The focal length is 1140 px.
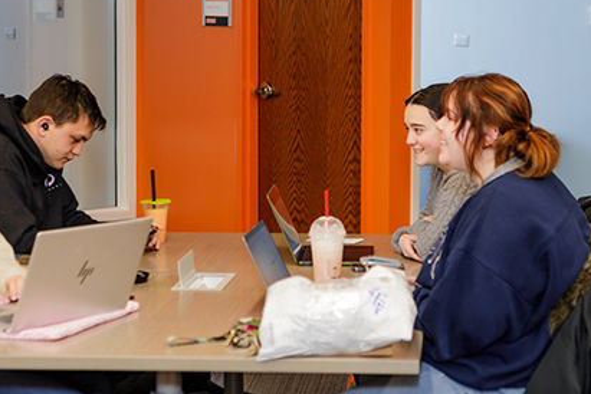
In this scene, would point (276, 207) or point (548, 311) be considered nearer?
point (548, 311)

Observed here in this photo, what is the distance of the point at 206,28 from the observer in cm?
655

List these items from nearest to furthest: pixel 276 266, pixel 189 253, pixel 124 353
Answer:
1. pixel 124 353
2. pixel 276 266
3. pixel 189 253

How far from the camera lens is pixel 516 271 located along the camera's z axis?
2039mm

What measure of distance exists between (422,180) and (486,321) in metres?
4.26

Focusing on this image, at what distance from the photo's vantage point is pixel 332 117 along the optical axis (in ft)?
22.6

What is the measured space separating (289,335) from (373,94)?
481 cm

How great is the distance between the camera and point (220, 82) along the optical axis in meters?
6.61

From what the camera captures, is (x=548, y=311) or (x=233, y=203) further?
(x=233, y=203)

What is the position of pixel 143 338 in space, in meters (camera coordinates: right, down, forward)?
(-0.27, 0.25, 1.99)

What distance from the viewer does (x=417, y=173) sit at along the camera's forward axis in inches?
249

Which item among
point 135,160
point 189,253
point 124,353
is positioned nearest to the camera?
point 124,353

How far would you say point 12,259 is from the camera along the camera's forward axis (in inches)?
100

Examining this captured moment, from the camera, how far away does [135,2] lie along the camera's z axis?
6193 millimetres

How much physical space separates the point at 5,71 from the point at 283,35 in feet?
6.58

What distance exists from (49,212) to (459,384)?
1.58 metres

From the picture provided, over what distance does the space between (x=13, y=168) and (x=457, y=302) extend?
148cm

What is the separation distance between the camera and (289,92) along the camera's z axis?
6.88 meters

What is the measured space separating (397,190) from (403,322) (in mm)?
4693

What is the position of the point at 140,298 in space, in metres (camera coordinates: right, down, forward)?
(-0.33, 0.22, 2.43)

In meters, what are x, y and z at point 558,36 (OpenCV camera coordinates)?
(1.38, -0.84, 6.17)

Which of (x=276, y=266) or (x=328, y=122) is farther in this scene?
(x=328, y=122)

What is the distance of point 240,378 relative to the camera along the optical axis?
3057mm
